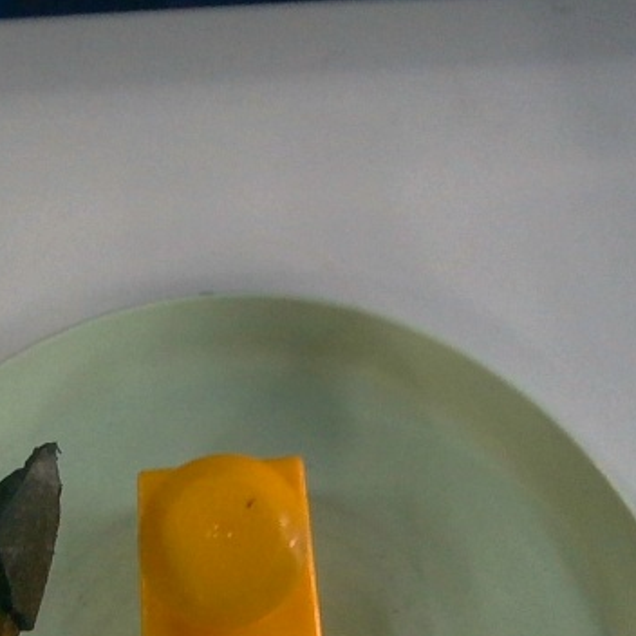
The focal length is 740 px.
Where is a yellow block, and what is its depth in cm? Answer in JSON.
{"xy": [230, 595], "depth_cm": 10.4}
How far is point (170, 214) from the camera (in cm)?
19.8
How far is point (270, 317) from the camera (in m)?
0.169
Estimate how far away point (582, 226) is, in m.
0.203
